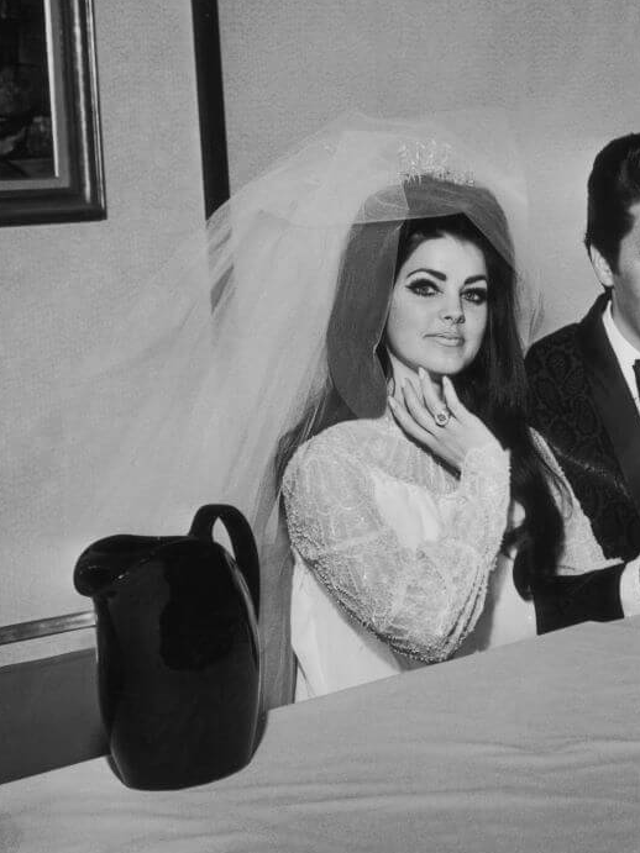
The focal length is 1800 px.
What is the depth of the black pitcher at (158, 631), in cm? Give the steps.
Edges: (206, 506), (206, 784)
Actual size ≈ 26.6 cm
Size in pixels = 784 - 506 = 278 px
Distance = focal length * actual size / size in pixels = 1800 * 26.6 / 278 = 172.2 cm
